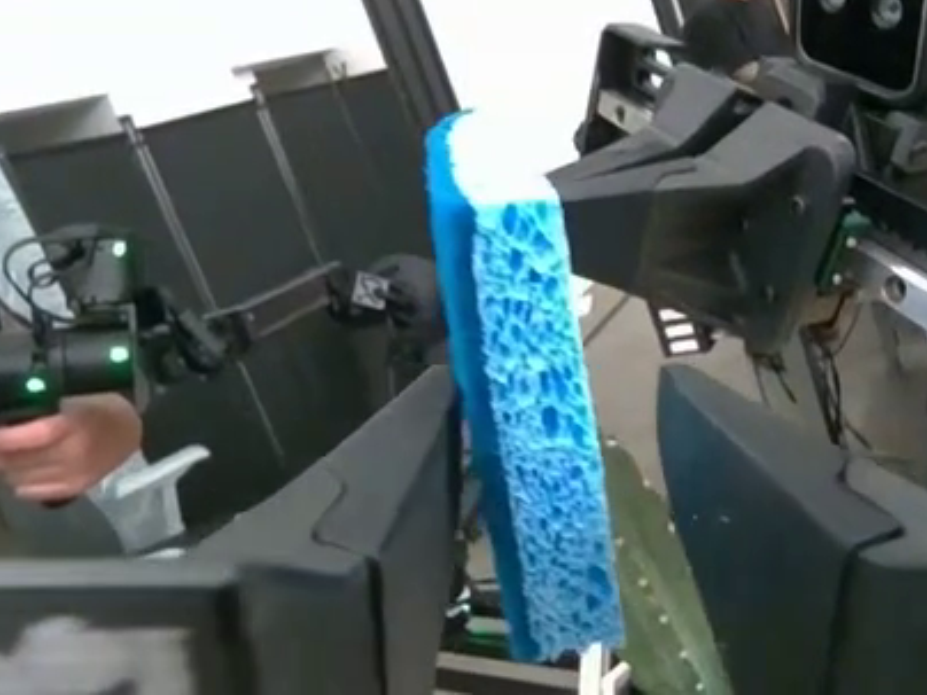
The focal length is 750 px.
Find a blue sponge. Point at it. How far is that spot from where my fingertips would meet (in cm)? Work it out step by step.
Where the fingertips would meet: pixel (578, 404), depth ≈ 10.9 cm
Blue sponge: pixel (501, 246), depth ≈ 9.4 cm
Ahead = object depth - fingertip depth = 9.4 - 10.9 = -1.5 cm
Right of the fingertips ≈ -1.1 cm
Down from the fingertips ≈ -2.2 cm
Distance = sqrt(ahead^2 + right^2 + down^2) = sqrt((-1.5)^2 + (-1.1)^2 + (-2.2)^2) = 2.9 cm
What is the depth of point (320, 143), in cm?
313.3
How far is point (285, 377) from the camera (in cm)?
294.1
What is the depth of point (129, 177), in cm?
253.9
